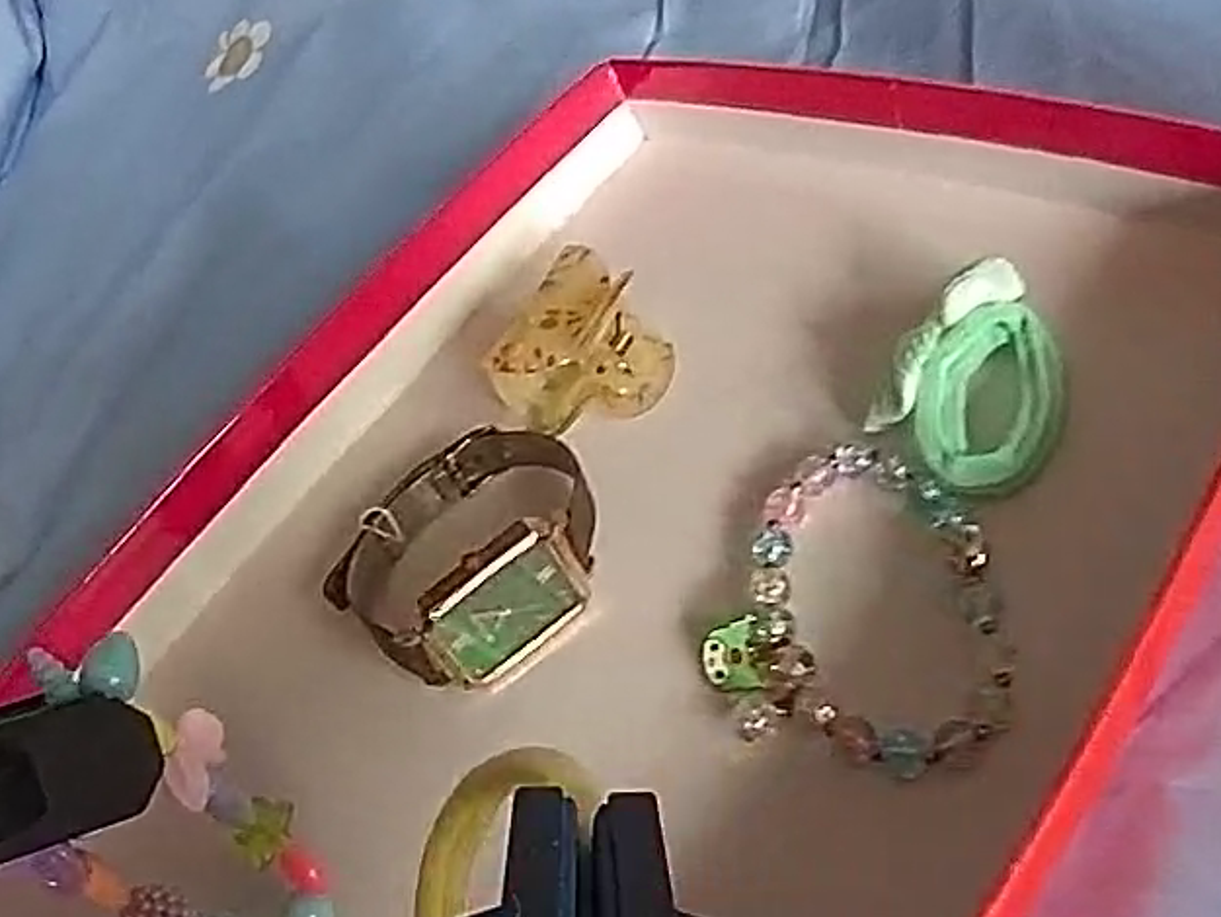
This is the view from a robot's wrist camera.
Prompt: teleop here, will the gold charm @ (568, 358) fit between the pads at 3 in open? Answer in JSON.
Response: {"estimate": true}

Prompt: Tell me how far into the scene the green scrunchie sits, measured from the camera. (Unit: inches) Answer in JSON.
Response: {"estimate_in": 9.0}

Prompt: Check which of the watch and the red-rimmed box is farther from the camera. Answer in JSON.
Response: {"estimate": "red-rimmed box"}

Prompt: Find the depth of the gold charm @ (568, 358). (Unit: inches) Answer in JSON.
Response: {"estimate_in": 10.3}

